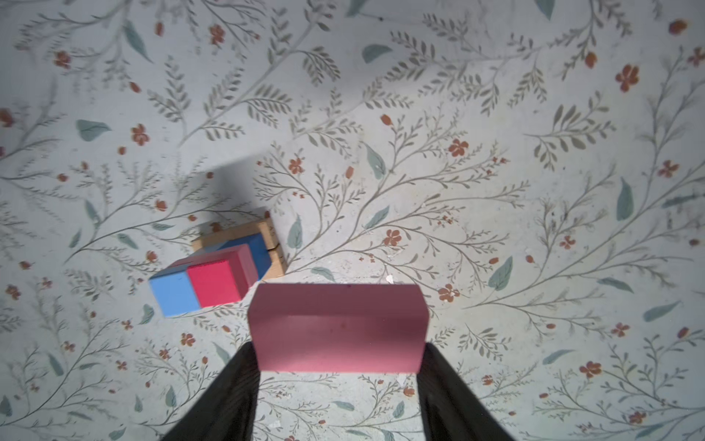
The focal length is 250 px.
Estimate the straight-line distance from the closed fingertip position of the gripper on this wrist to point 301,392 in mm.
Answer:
233

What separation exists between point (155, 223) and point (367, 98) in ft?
0.75

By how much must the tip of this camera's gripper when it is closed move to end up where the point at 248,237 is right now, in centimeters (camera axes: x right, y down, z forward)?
(-7.8, -3.3, 12.0)

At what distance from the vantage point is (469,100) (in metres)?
0.20

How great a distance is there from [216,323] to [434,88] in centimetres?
29.8

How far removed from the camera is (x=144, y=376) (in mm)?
288

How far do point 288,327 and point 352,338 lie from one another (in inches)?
0.88

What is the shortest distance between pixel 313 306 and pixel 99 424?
43.1 centimetres

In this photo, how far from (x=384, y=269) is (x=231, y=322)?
0.556ft

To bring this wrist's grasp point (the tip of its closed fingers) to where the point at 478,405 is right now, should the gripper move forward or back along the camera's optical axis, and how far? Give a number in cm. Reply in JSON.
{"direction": "back", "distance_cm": 3.0}

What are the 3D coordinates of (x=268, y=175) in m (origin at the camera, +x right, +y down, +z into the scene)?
(-0.065, -0.033, 0.223)

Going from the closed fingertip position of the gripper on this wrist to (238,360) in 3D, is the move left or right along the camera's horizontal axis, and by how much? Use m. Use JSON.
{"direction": "left", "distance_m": 0.032}

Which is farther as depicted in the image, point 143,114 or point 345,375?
point 345,375

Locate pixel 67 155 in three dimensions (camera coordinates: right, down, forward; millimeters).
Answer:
(-255, -52, 231)

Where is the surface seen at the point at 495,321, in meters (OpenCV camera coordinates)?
(0.153, 0.097, 0.241)

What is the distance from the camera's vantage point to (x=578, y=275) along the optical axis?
0.23 meters

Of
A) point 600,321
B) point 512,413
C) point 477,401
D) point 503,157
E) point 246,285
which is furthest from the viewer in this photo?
point 512,413

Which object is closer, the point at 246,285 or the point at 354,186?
the point at 246,285

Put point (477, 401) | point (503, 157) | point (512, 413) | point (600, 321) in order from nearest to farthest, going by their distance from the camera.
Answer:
point (477, 401), point (503, 157), point (600, 321), point (512, 413)

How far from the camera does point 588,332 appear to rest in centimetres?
23.7

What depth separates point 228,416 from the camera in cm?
6.8

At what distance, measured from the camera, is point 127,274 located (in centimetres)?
25.7

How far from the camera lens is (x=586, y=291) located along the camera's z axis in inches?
8.98

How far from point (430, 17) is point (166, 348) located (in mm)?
394

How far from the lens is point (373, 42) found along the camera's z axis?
19.3 centimetres

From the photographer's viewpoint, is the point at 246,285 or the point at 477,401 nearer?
the point at 477,401

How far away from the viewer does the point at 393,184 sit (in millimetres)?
217
